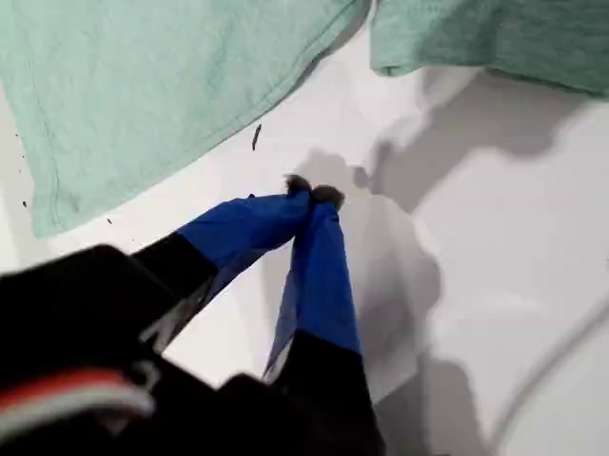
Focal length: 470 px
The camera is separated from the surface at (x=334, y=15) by 6.8 inches.
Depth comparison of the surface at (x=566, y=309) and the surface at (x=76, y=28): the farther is the surface at (x=76, y=28).
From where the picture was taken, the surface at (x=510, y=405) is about 6.9 inches away.
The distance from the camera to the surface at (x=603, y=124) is 5.8 inches.
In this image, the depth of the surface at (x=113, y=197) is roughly 9.5 inches.
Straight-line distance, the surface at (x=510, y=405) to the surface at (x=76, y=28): 10.2 inches.
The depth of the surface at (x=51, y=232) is 10.4 inches.
